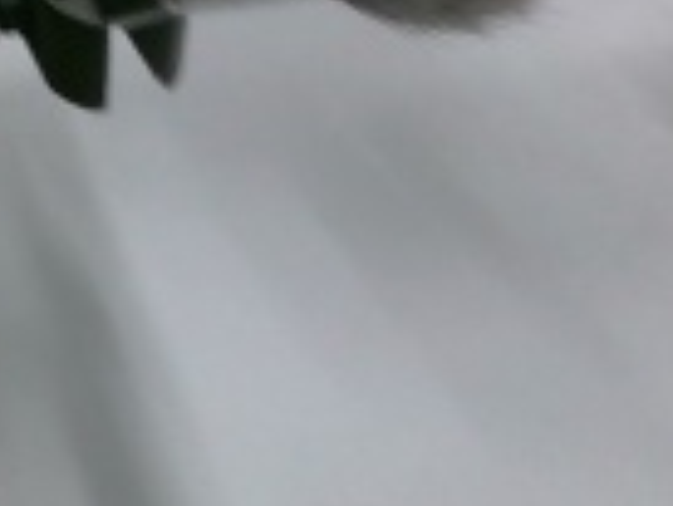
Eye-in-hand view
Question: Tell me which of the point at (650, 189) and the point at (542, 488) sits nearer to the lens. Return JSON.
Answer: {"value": "point at (542, 488)"}

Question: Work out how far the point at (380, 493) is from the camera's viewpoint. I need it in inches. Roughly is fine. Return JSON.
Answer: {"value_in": 10}

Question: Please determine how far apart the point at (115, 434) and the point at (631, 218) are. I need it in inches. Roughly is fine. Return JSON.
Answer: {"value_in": 6}

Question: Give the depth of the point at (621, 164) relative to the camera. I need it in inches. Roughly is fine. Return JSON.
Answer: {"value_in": 13}

